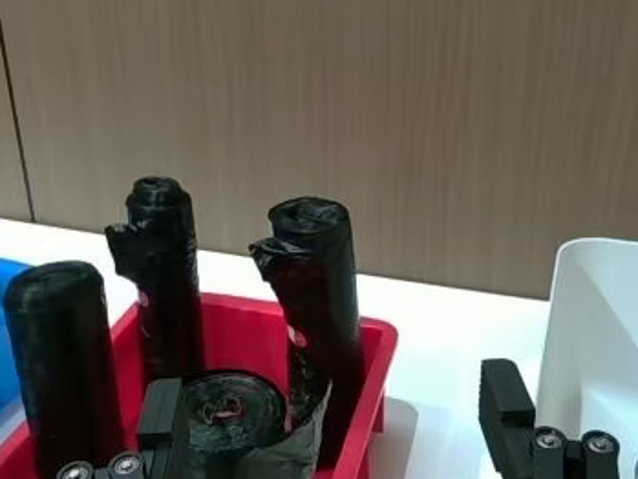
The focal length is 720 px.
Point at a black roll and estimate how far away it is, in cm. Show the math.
Position in the image: (53, 302)
Endpoints: (28, 416), (117, 404)
Size in the image = sqrt((117 - 28)**2 + (416 - 404)**2) = 90 px
Real size ~ 4.1 cm
Depth = focal length * real size / size in the image = 720 * 4.1 / 90 = 32.8 cm
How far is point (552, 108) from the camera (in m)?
0.559
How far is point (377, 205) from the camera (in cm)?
63.4
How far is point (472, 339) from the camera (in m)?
0.567
